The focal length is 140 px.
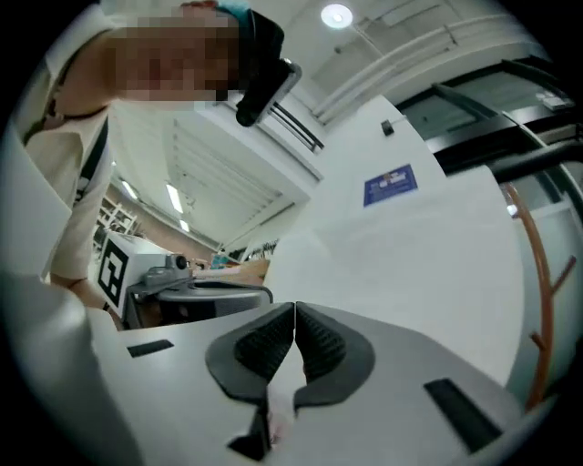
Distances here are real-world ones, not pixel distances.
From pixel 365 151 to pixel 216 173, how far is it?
2.014 meters

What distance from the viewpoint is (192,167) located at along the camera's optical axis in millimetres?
1839

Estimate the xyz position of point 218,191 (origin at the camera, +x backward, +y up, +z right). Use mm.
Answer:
(-2245, 786, -1401)

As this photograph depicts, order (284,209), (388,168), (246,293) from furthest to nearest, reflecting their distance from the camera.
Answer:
(284,209) > (388,168) > (246,293)

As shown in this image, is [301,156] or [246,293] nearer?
[246,293]

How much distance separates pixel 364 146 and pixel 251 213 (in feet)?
7.128

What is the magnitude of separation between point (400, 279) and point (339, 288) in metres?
0.248

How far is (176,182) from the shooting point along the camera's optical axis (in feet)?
7.541

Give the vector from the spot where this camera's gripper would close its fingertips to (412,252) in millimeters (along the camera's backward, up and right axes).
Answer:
(-303, -11, 428)

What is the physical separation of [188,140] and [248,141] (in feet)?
3.871

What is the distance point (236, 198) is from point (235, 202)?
5.54 inches

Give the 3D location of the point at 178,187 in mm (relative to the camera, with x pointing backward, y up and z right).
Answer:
(-2423, 1065, -2606)

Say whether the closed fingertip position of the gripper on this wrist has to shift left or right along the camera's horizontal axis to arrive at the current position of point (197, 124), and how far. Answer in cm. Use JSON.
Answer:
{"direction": "left", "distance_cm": 90.9}

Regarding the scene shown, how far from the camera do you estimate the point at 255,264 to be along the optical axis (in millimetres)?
370

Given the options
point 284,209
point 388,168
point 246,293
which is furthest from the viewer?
point 284,209

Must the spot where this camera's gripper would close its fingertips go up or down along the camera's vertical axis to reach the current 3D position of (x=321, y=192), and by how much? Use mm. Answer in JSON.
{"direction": "up", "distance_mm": 455}

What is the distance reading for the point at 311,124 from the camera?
230.6cm

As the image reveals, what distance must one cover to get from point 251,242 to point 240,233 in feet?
3.643

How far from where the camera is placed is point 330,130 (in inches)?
96.16

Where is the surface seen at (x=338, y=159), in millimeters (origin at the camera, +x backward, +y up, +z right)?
(-1351, 816, 462)

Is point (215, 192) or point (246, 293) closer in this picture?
point (246, 293)

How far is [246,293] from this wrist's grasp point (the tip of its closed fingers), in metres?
0.041

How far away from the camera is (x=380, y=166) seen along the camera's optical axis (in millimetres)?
774

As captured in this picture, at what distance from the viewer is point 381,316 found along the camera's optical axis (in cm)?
38.9

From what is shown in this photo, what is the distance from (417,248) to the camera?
40.0cm

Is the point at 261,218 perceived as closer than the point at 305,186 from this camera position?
No

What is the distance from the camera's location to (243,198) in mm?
2252
